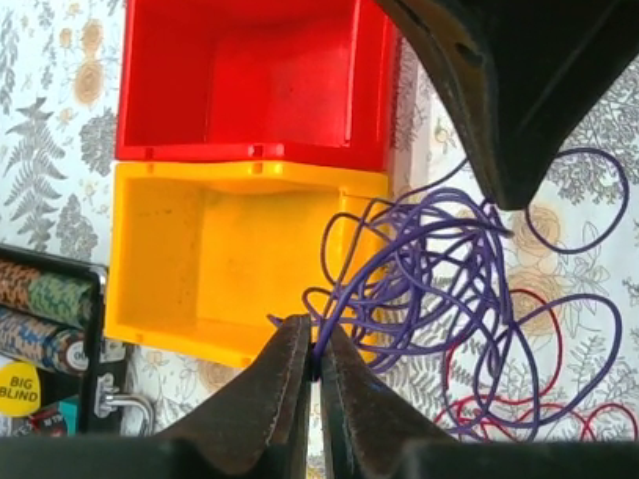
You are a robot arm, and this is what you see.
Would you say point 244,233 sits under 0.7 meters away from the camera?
yes
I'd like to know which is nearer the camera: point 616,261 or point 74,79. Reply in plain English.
point 616,261
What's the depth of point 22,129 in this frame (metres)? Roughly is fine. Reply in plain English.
Estimated at 0.61 meters.
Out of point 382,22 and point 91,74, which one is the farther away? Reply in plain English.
The more distant is point 91,74.
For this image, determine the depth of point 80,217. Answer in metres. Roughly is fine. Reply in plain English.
Estimated at 0.56 meters.
